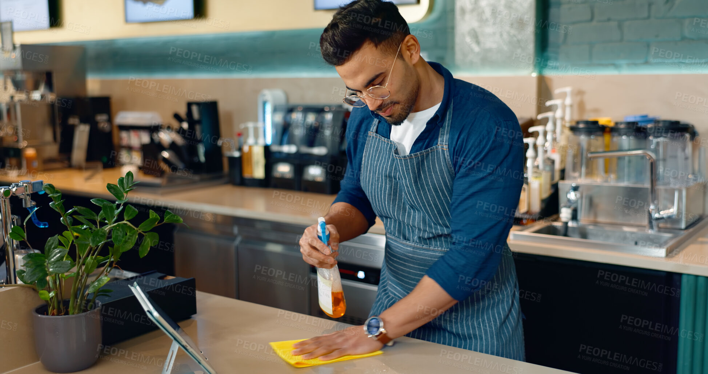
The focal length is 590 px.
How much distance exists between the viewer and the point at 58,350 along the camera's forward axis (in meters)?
1.17

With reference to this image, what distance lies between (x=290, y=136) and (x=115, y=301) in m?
2.03

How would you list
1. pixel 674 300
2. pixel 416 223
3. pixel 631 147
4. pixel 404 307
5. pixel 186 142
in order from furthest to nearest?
pixel 186 142
pixel 631 147
pixel 674 300
pixel 416 223
pixel 404 307

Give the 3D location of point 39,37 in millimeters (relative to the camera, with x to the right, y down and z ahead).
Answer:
(-2400, -1139, 4480)

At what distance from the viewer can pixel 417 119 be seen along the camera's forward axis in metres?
1.55

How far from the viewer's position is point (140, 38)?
13.1ft

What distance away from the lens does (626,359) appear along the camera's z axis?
6.66ft

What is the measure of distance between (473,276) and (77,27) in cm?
393

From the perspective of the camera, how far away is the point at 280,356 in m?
1.25

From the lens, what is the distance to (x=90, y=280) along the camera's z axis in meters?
1.53

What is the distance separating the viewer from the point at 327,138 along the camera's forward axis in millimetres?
3064

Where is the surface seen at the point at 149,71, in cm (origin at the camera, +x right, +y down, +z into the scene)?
(-143, -80, 409)

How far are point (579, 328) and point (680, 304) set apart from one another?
346 mm

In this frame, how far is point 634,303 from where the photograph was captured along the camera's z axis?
6.51ft

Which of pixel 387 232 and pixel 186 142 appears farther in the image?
pixel 186 142

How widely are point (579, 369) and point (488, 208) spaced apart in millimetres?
1093

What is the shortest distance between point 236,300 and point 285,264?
1099 mm

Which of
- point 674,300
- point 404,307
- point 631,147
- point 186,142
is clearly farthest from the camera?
point 186,142

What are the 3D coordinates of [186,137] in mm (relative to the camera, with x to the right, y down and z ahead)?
(-1014, -297, 3547)

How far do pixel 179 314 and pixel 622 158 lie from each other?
6.23ft

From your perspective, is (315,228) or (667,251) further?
(667,251)

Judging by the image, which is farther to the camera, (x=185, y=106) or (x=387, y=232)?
(x=185, y=106)

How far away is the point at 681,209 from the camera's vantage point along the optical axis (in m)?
2.27
